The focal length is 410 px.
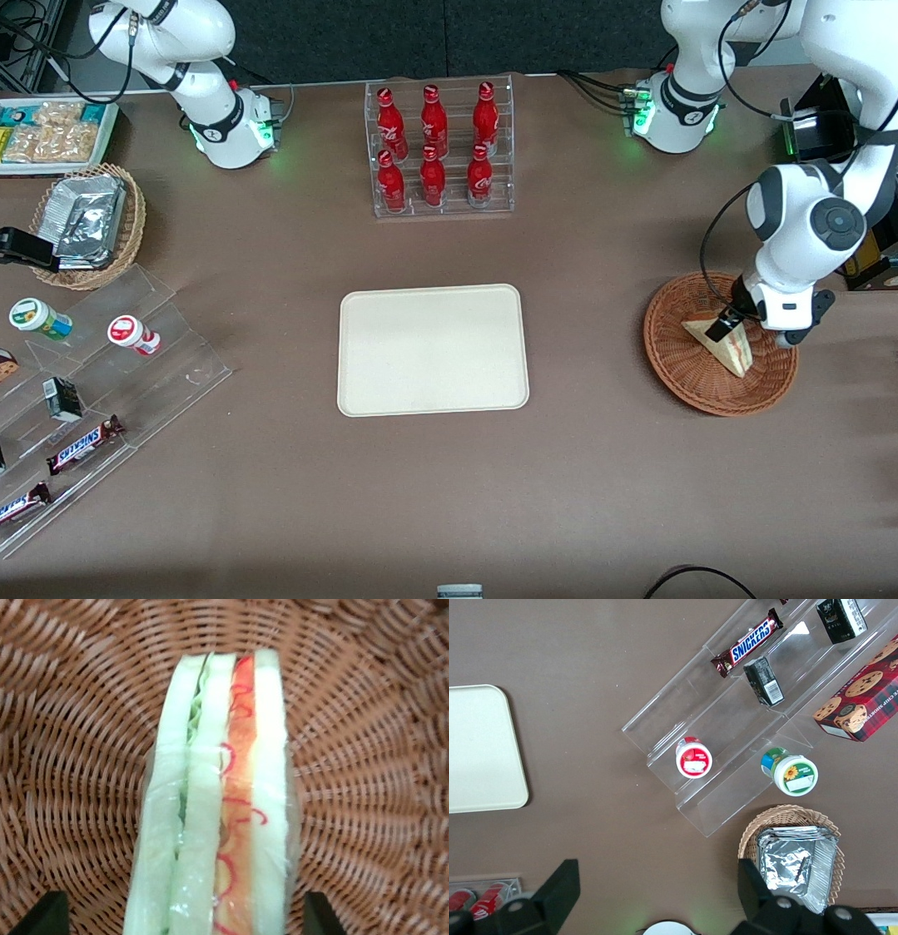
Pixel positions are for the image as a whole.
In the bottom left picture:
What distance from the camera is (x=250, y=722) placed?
0.156 metres

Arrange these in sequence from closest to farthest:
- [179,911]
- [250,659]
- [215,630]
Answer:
[179,911], [250,659], [215,630]

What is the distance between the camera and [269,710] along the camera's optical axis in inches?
6.31

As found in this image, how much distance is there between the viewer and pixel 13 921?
0.209 m

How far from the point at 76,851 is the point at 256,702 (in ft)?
0.434

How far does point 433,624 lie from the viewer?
0.180 metres

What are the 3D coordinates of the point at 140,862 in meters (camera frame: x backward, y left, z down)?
(-0.133, 0.027, 0.031)

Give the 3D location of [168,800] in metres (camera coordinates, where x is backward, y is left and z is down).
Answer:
(-0.140, 0.019, 0.012)

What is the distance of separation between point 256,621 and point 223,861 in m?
0.131

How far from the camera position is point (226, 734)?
0.500ft

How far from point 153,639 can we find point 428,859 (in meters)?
0.185

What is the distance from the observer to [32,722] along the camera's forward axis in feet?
0.698

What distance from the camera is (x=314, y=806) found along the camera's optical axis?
0.717ft

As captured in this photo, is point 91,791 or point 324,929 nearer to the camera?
point 324,929

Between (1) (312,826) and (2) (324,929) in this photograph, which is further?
(1) (312,826)

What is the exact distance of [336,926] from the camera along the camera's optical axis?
123 millimetres

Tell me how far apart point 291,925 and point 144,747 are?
0.418 ft
